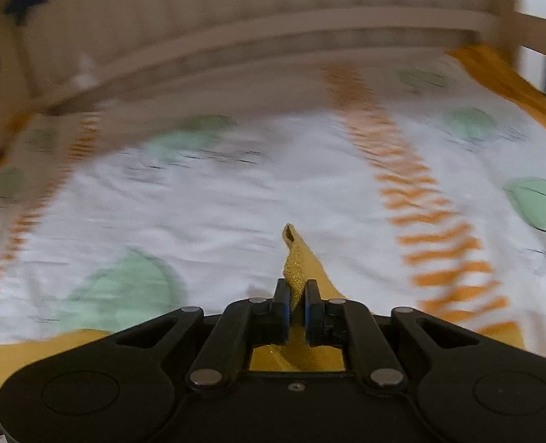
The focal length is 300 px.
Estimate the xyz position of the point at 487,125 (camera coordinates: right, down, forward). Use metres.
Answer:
(0.409, -0.185, 0.466)

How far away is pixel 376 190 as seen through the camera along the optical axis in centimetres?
39.5

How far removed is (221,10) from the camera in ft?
2.571

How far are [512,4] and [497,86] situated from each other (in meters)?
0.346

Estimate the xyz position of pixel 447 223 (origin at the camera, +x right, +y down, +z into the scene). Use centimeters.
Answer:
(21.1, 0.4, 33.2)

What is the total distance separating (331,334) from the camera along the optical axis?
0.095 m

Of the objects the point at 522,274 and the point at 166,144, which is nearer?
the point at 522,274

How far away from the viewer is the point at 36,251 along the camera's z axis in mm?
482

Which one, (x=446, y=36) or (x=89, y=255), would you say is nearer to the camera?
(x=89, y=255)

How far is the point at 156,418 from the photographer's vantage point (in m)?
0.044

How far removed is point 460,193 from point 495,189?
60mm

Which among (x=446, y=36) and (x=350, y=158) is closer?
(x=350, y=158)

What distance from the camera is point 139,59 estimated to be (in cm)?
85.1

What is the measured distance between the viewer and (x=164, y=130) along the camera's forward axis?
2.496 feet

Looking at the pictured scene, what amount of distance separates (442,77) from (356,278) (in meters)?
0.652

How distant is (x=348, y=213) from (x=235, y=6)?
789 mm

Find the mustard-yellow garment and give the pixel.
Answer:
(301, 263)

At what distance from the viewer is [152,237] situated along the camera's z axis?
0.445m
